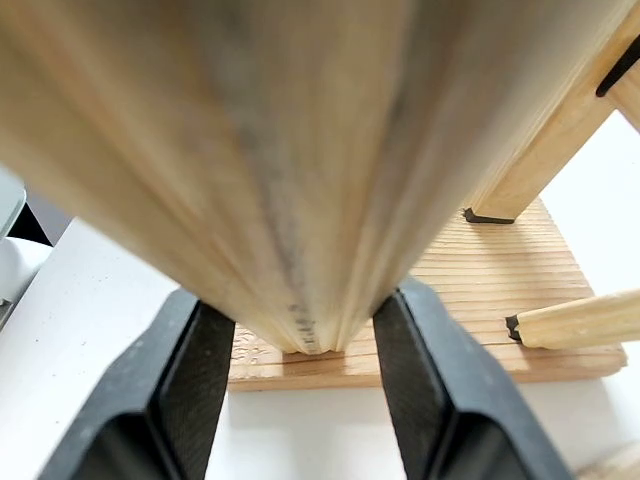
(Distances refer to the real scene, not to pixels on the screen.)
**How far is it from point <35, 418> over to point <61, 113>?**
20.0 cm

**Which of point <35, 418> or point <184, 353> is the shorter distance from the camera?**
point <184, 353>

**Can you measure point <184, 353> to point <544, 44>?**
7.2 cm

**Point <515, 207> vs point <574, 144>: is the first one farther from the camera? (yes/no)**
yes

